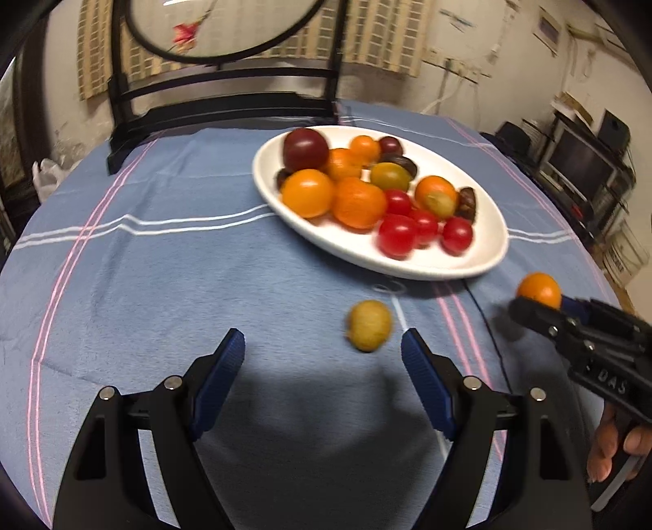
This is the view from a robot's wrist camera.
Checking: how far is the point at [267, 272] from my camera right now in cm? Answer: 16.7cm
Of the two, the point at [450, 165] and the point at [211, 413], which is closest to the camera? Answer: the point at [211, 413]
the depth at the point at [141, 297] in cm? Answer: 13.9cm
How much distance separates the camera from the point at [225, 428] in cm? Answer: 10.1cm
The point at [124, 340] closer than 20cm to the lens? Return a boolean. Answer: true
